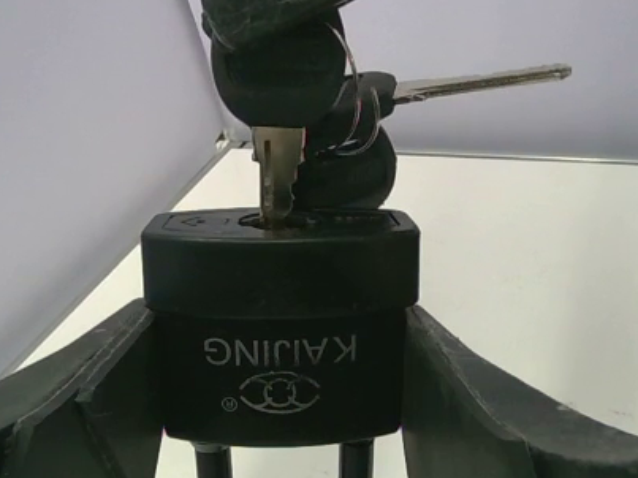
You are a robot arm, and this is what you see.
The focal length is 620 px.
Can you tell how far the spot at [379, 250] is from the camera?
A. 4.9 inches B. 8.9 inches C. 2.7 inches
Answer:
A.
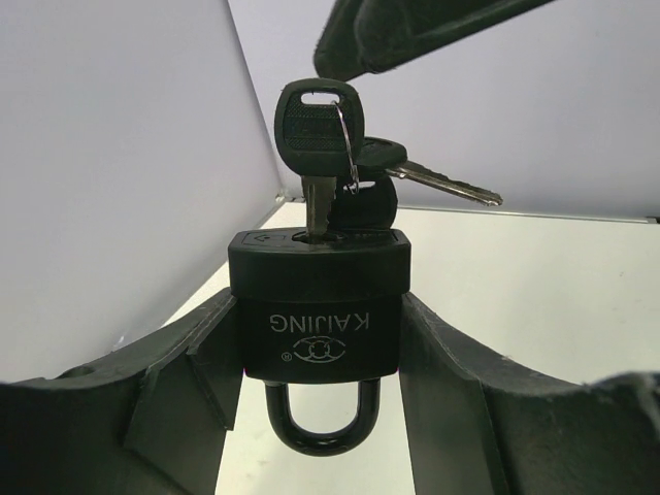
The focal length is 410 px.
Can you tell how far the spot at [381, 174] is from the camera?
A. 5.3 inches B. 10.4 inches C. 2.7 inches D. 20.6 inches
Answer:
A.
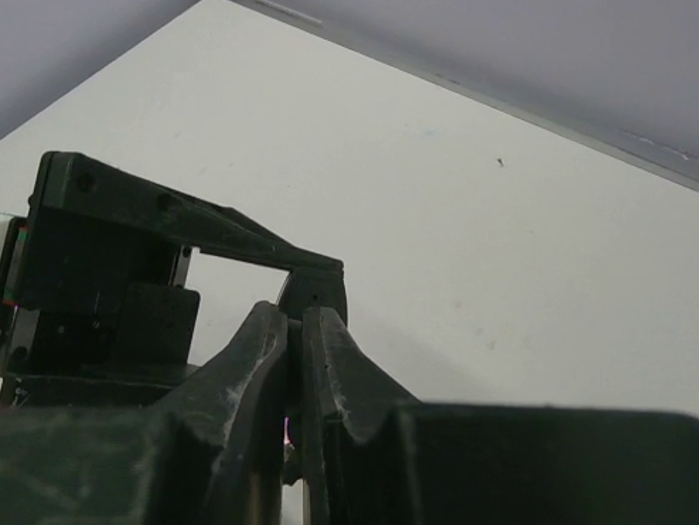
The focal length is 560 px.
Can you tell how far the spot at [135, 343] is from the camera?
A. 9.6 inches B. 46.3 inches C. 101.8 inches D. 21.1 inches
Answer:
A.
